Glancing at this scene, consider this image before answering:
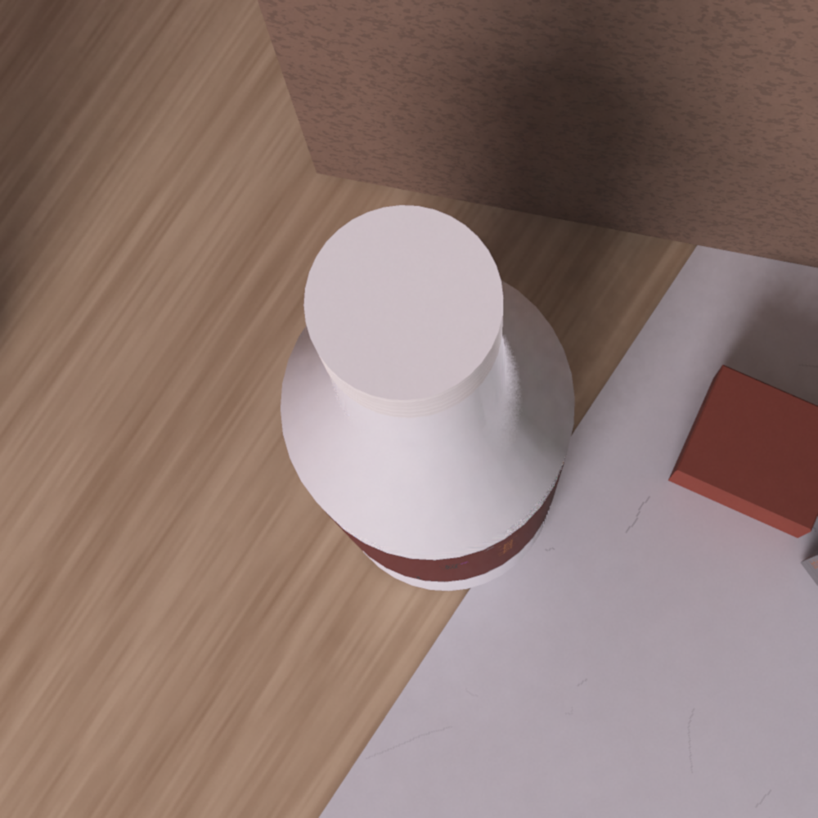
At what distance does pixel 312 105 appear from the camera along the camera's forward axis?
44.1 cm

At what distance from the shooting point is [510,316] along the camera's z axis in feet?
1.07

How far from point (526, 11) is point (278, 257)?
16.5 cm

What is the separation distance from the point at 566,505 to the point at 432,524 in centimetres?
15.4

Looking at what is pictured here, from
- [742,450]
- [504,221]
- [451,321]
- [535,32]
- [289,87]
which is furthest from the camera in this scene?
[504,221]

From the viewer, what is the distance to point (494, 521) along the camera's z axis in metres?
0.34

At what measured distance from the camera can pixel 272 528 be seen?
19.19 inches

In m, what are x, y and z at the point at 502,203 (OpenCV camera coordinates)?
(0.027, -0.059, 0.493)

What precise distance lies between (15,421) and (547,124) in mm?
182

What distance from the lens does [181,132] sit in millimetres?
508

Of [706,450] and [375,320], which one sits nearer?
[375,320]

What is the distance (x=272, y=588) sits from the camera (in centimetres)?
48.5

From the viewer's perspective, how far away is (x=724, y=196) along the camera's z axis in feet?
1.46

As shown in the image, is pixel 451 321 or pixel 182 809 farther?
pixel 182 809

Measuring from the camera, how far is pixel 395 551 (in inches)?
14.11

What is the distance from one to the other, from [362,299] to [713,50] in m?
0.13

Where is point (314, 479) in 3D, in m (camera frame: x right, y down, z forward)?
(-0.019, 0.014, 0.342)
